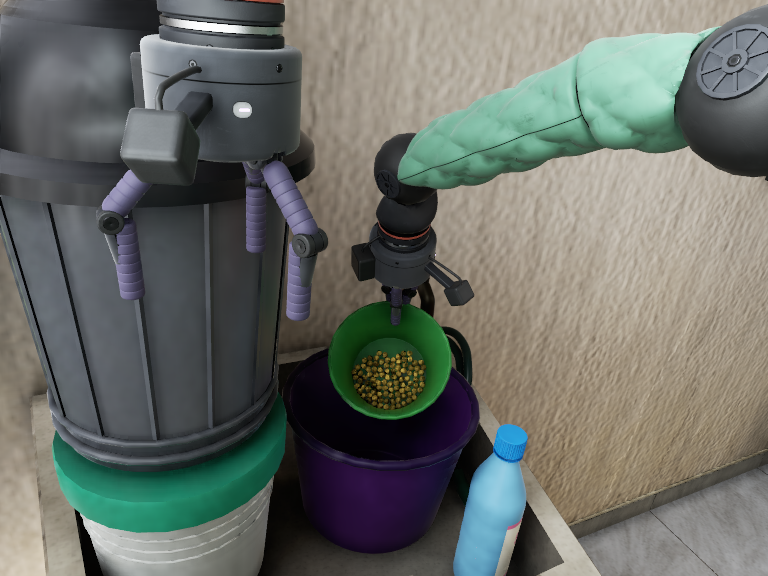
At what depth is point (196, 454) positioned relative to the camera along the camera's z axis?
58.8 cm

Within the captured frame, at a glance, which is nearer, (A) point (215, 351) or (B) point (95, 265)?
(B) point (95, 265)

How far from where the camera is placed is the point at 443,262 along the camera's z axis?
1110mm

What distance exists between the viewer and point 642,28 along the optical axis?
1.063m

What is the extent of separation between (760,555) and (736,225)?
1150 mm

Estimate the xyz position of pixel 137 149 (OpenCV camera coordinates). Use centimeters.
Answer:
(-9.7, -5.4, 22.5)

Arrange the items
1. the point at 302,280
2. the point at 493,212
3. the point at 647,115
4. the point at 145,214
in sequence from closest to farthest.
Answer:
1. the point at 302,280
2. the point at 647,115
3. the point at 145,214
4. the point at 493,212

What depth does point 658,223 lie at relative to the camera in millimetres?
1336

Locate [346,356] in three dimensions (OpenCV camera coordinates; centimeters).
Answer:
(-5.3, 9.6, 80.8)

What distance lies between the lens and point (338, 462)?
2.333ft

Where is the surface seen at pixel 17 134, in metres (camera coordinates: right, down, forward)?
(-0.265, -0.111, 0.415)

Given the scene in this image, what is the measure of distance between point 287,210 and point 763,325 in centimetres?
191.6

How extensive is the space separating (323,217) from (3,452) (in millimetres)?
625

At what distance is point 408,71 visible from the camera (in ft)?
2.968

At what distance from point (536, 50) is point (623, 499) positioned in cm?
152.8

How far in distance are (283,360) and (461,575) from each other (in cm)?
45.8

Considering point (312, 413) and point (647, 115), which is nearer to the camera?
point (647, 115)

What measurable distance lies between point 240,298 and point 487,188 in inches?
25.92

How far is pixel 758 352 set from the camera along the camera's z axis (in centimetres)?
183.9

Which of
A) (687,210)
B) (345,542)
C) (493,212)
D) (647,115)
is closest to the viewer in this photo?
(647,115)

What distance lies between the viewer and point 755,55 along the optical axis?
0.313m

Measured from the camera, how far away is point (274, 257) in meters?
0.571

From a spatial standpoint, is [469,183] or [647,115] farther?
[469,183]
